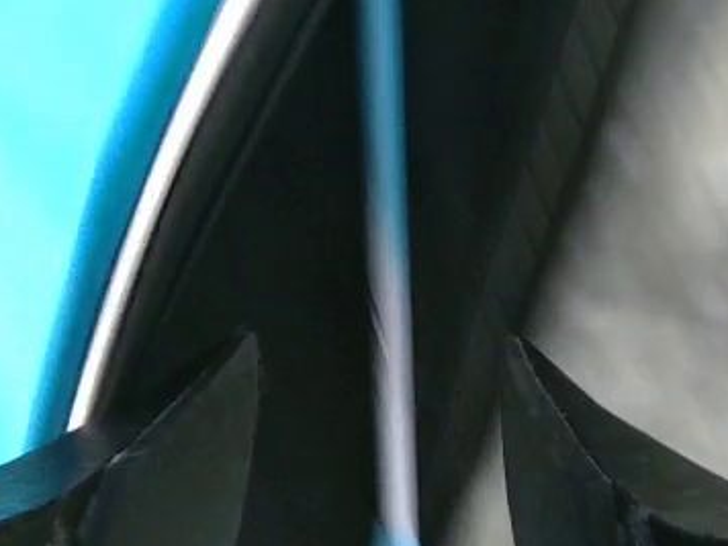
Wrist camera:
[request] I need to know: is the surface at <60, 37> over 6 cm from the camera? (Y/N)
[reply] Y
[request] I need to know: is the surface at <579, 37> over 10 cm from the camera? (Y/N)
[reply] Y
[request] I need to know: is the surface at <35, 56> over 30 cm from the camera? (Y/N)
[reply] N
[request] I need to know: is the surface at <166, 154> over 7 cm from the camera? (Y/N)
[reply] Y
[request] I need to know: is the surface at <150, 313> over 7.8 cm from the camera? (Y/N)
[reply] Y
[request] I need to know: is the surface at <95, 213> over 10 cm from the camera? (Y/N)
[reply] Y
